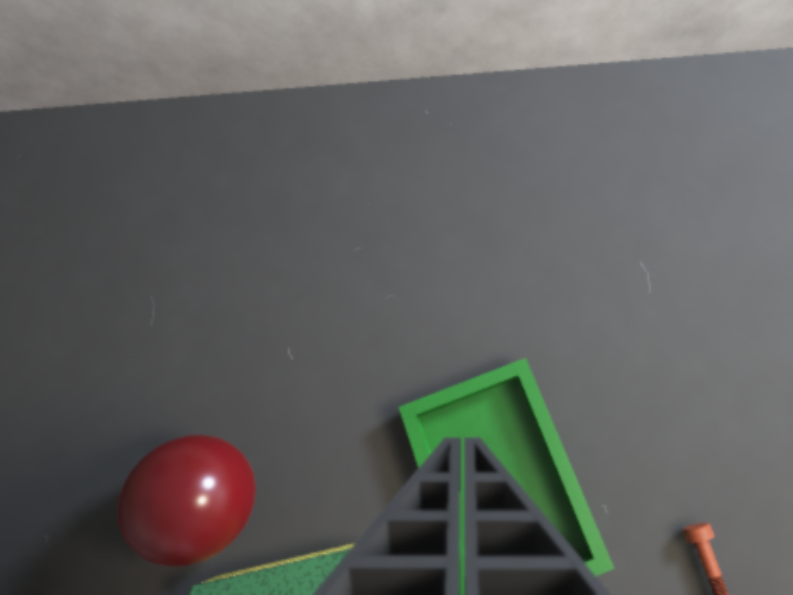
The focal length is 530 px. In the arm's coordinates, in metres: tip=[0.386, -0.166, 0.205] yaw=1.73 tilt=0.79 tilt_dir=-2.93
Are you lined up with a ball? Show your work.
Ball: at (187, 500)
Going straight down, the gripper lands at: (478, 462)
Error right in the image ~ -0.142 m
Error up in the image ~ -0.018 m
Image right, in the arm's axes = (cos(yaw), sin(yaw)) = (cos(1.73), sin(1.73)) = (-0.159, 0.987)
Image up, in the arm's axes = (-sin(yaw), cos(yaw)) = (-0.987, -0.159)
Move = error right * image right + error up * image up = -0.142 * (-0.159, 0.987) + (-0.018) * (-0.987, -0.159) = (0.040, -0.137) m
New position = tip + move = (0.386, -0.166) + (0.040, -0.137) = (0.426, -0.303) m
Distance to move = sqrt(0.040**2 + (-0.137)**2) = 0.143 m
Lined up (within 0.02 m)? 0.143 >= 0.02, so no
